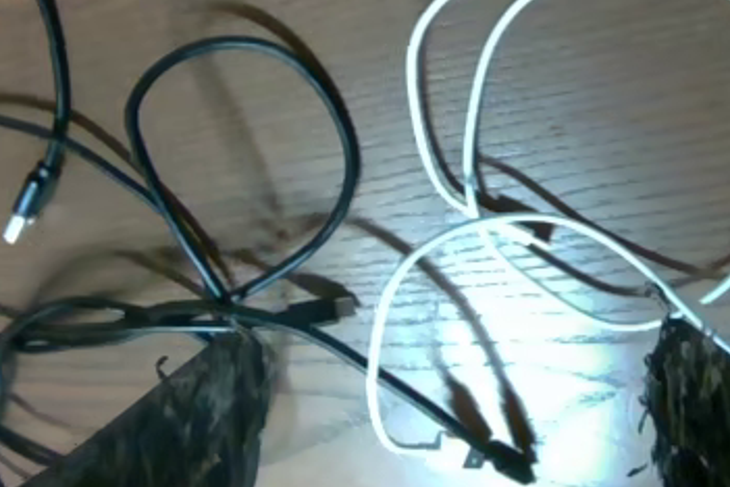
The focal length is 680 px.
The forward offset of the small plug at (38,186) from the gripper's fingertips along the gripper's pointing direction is 17 cm.
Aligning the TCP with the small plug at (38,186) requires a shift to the left.
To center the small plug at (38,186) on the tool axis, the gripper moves 16 cm to the left and 6 cm down.
